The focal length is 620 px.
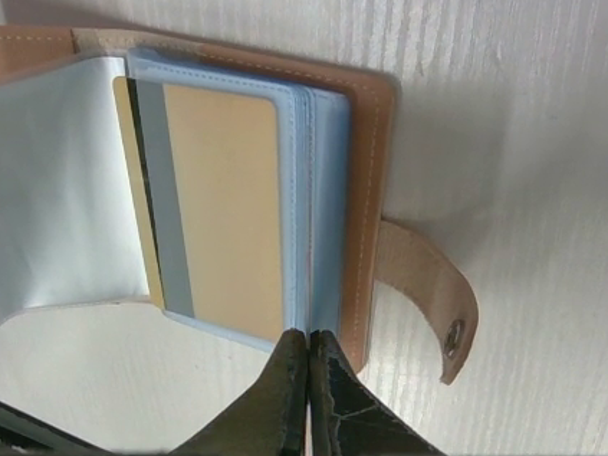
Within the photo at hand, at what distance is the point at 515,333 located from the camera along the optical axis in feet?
0.586

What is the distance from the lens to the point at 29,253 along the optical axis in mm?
204

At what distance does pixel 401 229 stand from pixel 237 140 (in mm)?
52

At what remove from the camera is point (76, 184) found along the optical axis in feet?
0.652

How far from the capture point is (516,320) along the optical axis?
0.578ft

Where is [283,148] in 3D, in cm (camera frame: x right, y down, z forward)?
(-0.5, -2.1, 16.6)

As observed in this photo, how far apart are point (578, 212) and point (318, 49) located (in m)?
0.078

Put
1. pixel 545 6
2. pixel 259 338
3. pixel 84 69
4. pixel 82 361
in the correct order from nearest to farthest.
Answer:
pixel 545 6 < pixel 84 69 < pixel 259 338 < pixel 82 361

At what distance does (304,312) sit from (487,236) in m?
0.060

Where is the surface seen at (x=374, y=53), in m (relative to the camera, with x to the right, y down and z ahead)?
(0.018, -0.044, 0.160)

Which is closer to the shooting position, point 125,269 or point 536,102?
point 536,102

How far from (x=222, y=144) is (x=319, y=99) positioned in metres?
0.031

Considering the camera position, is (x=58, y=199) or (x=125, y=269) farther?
(x=125, y=269)

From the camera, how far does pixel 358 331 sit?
20.0 centimetres

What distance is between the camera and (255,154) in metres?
0.171

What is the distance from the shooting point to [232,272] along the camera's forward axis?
0.644 ft

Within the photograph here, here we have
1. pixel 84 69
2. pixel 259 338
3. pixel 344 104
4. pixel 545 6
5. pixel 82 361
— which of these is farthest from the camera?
pixel 82 361

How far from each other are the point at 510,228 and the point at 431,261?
25 mm

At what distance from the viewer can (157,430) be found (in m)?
0.304

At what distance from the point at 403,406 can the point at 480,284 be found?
0.204 ft

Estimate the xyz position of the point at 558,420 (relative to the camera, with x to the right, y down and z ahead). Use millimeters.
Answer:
(79, 59, 186)

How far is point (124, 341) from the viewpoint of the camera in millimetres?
279
